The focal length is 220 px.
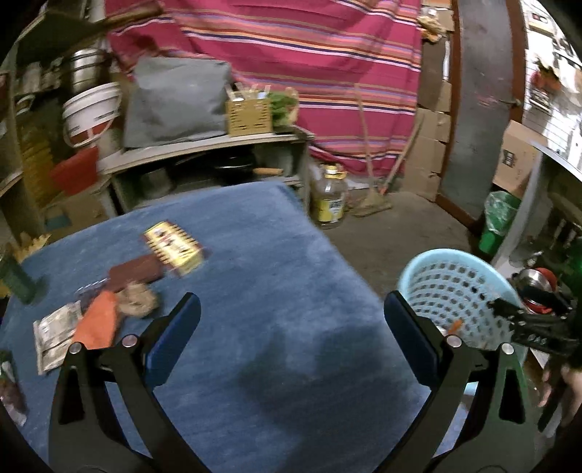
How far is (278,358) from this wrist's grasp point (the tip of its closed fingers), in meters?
0.110

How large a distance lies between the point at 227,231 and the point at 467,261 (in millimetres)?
419

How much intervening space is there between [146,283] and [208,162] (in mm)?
652

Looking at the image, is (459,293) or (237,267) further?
(459,293)

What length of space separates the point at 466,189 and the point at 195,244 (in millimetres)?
1664

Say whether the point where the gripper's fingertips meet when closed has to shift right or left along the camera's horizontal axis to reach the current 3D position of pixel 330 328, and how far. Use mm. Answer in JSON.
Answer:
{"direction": "right", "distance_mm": 41}

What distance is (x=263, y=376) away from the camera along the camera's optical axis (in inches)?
7.04

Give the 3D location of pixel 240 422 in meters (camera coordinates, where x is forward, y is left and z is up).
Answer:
(0.139, 0.044, -0.165)

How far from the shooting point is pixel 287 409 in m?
0.152

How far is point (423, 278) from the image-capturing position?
331 millimetres

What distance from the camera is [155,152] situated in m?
0.641

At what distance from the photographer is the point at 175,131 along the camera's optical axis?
69.4 centimetres

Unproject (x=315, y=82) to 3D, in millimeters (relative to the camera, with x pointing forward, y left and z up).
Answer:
(1014, -129, 807)

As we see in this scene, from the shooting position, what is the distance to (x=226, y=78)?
2.082 feet

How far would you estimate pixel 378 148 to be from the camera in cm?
135.7

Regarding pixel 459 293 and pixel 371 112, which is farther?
pixel 371 112

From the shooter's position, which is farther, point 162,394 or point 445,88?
point 445,88

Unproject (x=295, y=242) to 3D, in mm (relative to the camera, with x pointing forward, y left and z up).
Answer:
(332, -6, -15)

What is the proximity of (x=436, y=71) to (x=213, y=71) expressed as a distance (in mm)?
1493

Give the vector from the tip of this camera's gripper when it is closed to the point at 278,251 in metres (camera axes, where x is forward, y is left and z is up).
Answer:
(0.186, 0.018, 0.008)

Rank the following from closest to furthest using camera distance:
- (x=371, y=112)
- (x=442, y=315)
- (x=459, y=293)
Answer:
1. (x=459, y=293)
2. (x=442, y=315)
3. (x=371, y=112)

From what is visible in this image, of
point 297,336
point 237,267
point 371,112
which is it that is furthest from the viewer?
point 371,112

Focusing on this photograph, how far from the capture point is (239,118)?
69.9 centimetres

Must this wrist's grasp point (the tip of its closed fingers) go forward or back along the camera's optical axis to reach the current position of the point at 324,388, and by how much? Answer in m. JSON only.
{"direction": "forward", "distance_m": 0.037}

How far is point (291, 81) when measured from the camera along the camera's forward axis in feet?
3.172

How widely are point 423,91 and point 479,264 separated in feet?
4.981
